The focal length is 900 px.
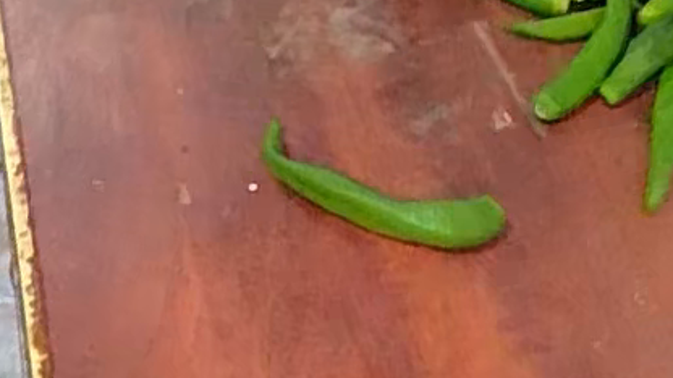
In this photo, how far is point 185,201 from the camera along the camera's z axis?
465mm

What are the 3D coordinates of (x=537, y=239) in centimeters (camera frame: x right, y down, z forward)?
(10.0, 2.5, 44.4)

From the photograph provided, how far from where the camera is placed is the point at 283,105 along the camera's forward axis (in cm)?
50.7

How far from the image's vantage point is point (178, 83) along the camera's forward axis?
0.51 metres

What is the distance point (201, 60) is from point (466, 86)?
154 millimetres

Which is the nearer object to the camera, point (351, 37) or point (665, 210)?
point (665, 210)

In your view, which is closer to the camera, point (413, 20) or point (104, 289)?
point (104, 289)

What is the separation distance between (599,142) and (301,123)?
0.16 metres

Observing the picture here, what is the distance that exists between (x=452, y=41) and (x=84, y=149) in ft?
0.71

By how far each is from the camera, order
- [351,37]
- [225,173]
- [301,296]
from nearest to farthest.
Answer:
1. [301,296]
2. [225,173]
3. [351,37]

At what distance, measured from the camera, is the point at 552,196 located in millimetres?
461

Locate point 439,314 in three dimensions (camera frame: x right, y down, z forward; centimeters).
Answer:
(4.8, 5.9, 41.9)

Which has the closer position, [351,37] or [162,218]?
[162,218]

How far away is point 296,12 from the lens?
0.55m

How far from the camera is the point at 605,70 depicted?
49.3cm

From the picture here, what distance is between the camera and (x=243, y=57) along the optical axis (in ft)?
1.73

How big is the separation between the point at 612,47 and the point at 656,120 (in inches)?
2.03

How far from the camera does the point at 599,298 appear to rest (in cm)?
42.4

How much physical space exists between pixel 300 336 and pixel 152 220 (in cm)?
10.1

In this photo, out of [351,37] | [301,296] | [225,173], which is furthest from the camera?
[351,37]

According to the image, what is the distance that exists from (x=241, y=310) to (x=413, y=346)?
0.08m

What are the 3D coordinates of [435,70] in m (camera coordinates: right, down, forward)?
(0.057, -0.068, 0.512)

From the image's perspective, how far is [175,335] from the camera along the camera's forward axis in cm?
42.2
